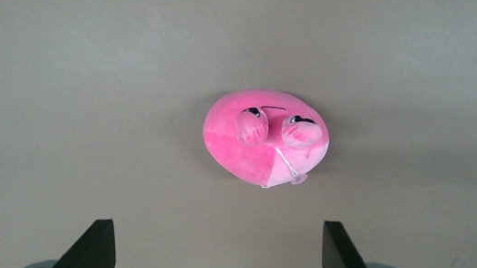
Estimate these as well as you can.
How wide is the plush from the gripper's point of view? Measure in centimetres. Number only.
16.9
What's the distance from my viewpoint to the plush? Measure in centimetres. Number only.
43.9
